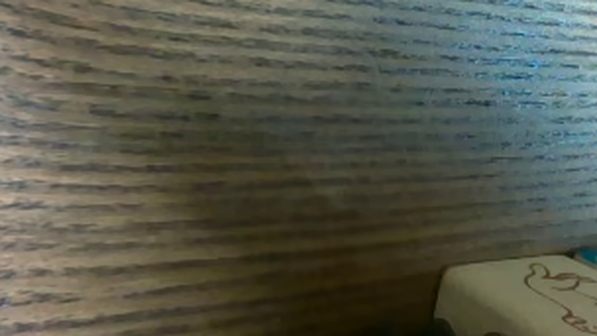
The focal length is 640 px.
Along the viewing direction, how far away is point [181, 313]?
About 86 millimetres.

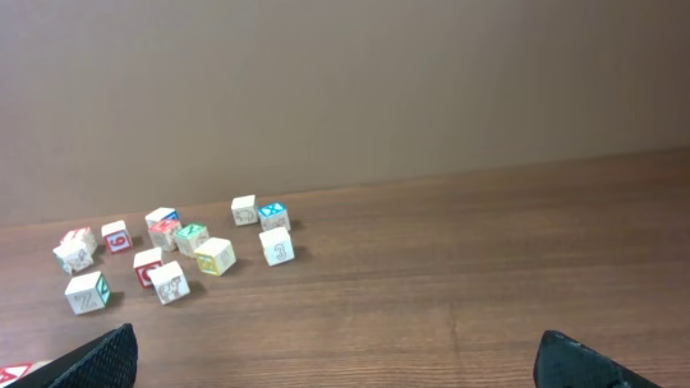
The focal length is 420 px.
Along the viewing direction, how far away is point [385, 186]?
About 624 millimetres.

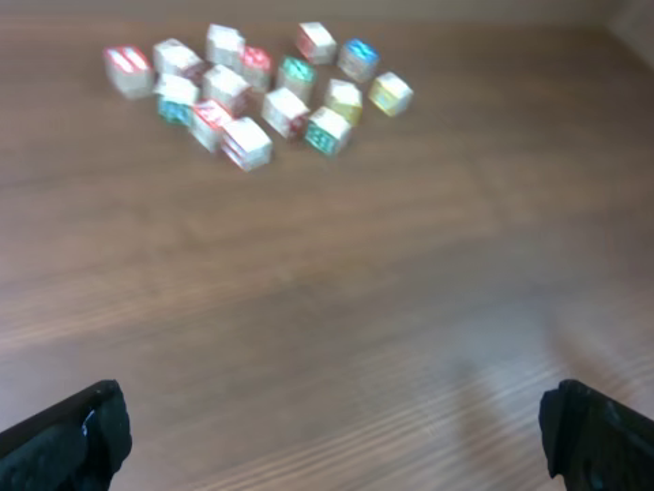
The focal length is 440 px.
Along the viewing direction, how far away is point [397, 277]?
About 410 millimetres.

